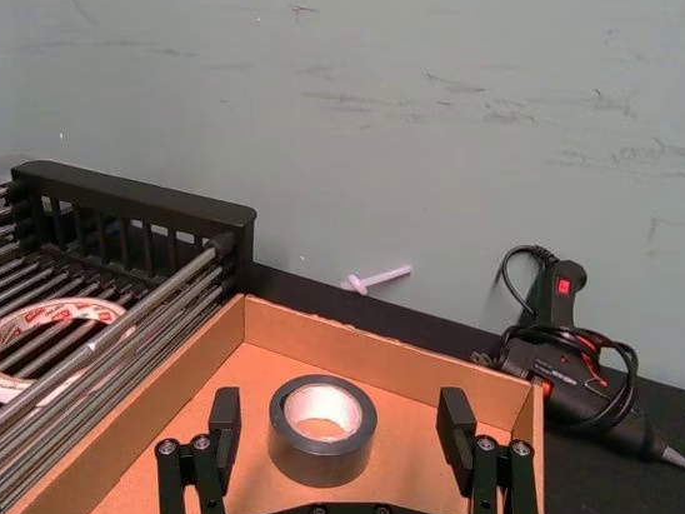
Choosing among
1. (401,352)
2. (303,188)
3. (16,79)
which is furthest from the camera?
(16,79)

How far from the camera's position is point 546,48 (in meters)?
0.317

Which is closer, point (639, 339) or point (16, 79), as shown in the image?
point (639, 339)

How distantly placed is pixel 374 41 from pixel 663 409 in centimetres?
32.4

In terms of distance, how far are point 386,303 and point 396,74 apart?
0.188 meters

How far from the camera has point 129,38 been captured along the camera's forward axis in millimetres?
426

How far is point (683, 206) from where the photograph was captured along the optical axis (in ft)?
1.067

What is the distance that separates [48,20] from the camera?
451 mm

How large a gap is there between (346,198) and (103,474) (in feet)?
0.870

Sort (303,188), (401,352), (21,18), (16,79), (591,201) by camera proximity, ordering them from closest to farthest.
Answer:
(401,352), (591,201), (303,188), (21,18), (16,79)

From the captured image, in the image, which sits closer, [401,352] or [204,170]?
[401,352]

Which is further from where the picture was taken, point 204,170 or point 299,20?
point 204,170

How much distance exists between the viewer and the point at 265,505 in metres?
0.247

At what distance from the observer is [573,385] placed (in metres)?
0.304

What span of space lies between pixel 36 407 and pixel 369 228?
27.6cm

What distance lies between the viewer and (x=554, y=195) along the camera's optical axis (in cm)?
35.2

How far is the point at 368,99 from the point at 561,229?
0.171 metres

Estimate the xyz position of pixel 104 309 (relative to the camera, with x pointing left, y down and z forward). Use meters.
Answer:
(0.168, 0.037, 0.340)

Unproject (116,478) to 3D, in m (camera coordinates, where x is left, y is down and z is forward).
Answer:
(0.116, 0.114, 0.247)

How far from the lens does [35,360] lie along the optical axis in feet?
0.994

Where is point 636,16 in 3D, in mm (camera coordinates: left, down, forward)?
(-173, -142, 294)

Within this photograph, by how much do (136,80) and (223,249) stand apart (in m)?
0.226

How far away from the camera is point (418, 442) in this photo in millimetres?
294
